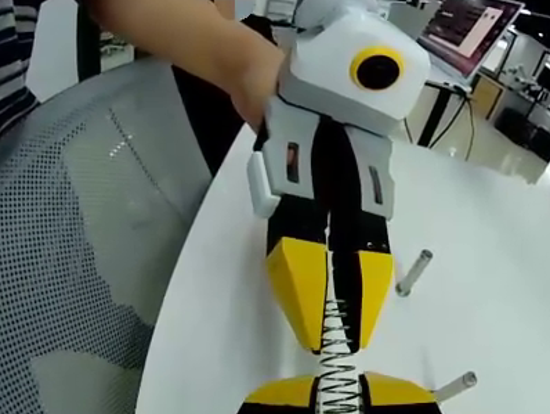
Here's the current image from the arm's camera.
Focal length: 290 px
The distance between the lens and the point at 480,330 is 22.8 centimeters.
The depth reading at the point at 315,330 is 10.8 centimeters.
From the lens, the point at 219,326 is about 22.2 centimeters away.
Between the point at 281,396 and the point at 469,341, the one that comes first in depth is the point at 281,396.
